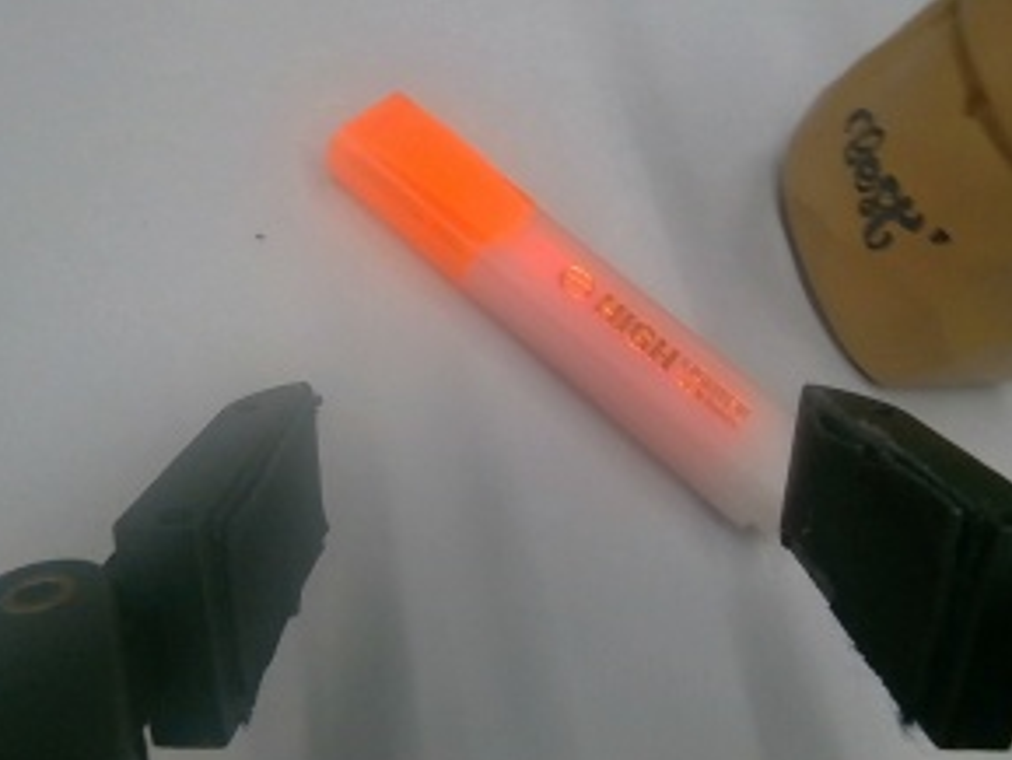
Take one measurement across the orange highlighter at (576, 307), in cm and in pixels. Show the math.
Real size ≈ 2.3 cm
Edges: (538, 352), (611, 266)
Size in the image = √((611 − 538)² + (352 − 266)²) = 113 px
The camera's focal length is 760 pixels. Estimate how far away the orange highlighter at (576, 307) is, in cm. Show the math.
Depth = focal length × real size / size in the image = 760 × 2.3 / 113 = 15.5 cm
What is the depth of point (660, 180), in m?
0.19
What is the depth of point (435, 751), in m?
0.12
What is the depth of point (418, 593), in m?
0.13
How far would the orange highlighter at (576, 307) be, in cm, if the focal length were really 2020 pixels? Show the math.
Depth = focal length × real size / size in the image = 2020 × 2.3 / 113 = 41.1 cm
